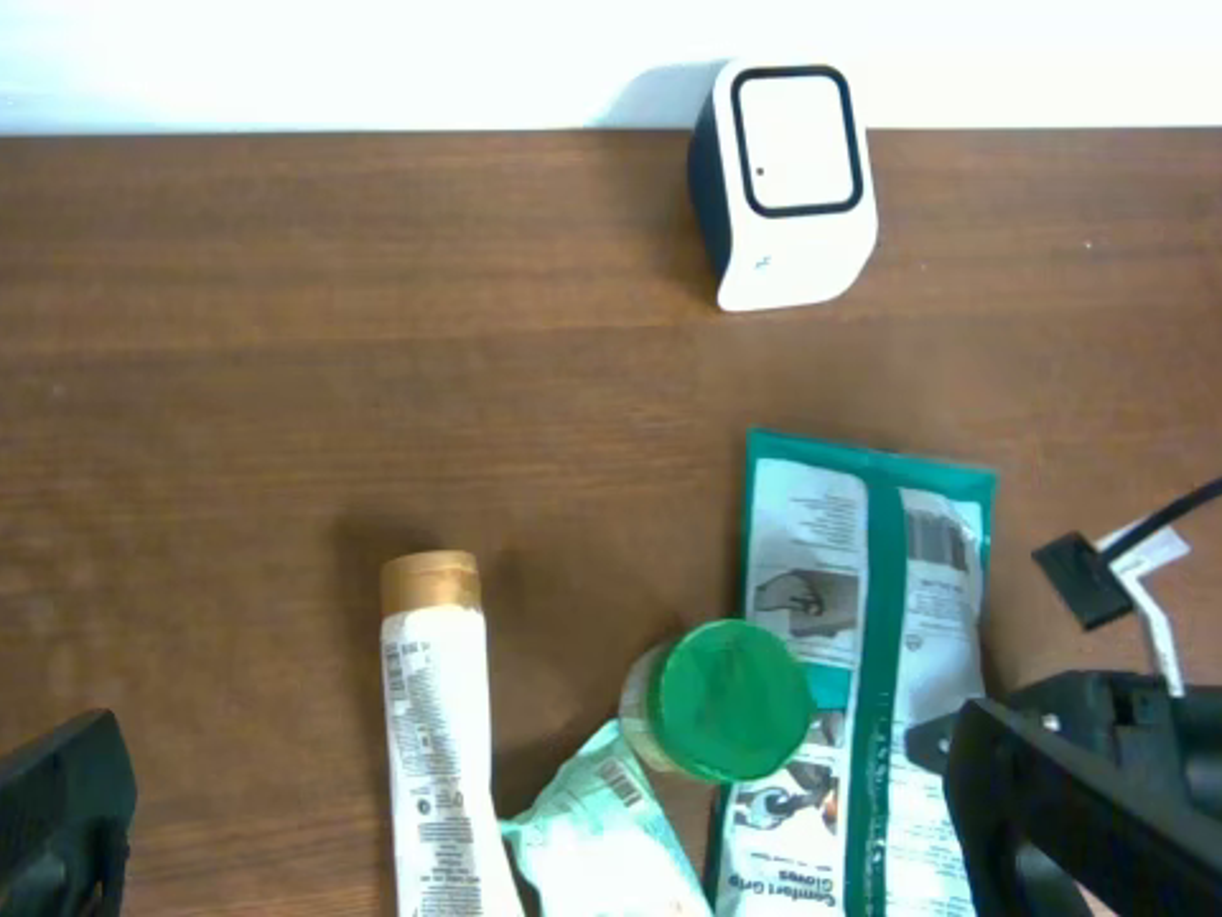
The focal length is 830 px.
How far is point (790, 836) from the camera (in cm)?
40.4
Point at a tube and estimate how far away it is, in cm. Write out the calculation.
Pixel: (454, 880)
Edge pixels: (387, 739), (491, 732)
Size in pixels = √((491 − 387)² + (739 − 732)²) = 104 px
Actual size ≈ 4.8 cm
Distance from the camera = focal length × actual size / size in pixels = 830 × 4.8 / 104 = 38.3 cm
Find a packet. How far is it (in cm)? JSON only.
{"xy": [866, 520], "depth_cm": 47.0}
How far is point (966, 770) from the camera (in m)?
0.091
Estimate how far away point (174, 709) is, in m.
0.394
